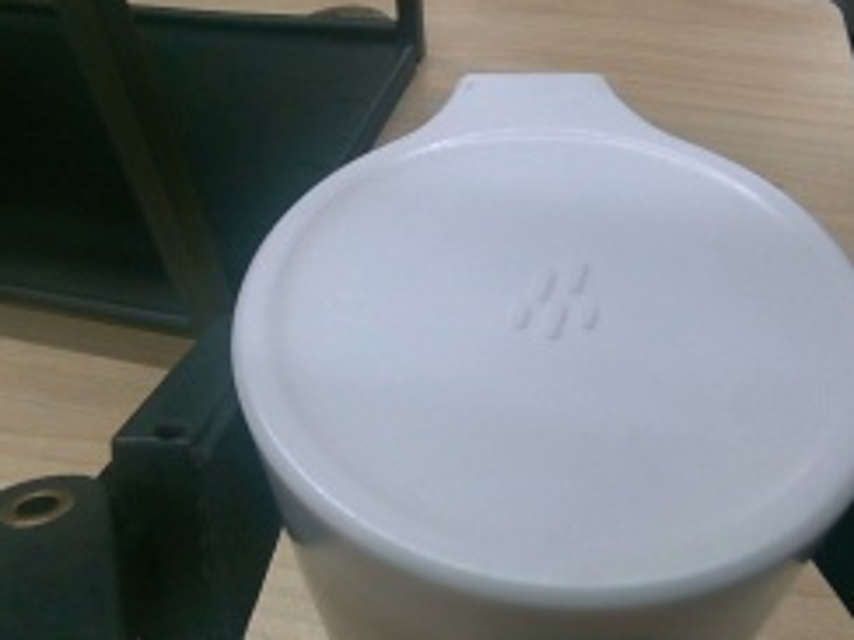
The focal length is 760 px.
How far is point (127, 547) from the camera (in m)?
0.07
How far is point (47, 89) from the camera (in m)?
0.35
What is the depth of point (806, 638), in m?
0.18
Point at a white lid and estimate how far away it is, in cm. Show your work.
Pixel: (561, 354)
Endpoints: (304, 201), (825, 529)
Size in the image = sqrt((825 - 304)^2 + (529 - 201)^2) = 616 px
Actual size ≈ 5.7 cm
Distance from the camera = focal length * actual size / size in the image = 760 * 5.7 / 616 = 7.0 cm
